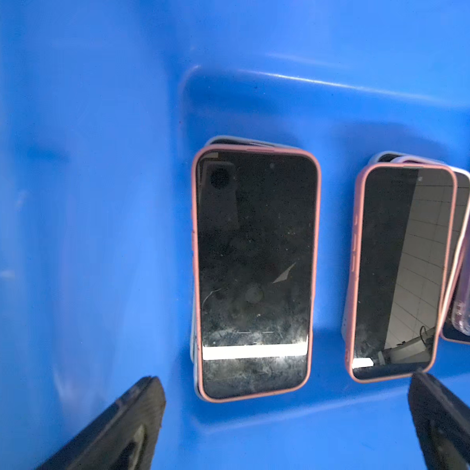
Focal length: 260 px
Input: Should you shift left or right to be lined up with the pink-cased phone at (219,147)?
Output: left
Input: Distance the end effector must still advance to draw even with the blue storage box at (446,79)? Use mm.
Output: 164mm
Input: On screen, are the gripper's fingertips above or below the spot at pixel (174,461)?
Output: above
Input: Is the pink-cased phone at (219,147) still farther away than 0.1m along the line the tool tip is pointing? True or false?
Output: false
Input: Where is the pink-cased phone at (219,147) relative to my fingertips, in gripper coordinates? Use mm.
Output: left by 29mm, up by 64mm and forward by 81mm
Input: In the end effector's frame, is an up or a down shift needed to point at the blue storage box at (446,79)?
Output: up
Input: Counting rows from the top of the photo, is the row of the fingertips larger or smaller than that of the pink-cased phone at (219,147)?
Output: larger
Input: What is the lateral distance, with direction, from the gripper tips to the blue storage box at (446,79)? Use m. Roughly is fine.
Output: right by 0.13m
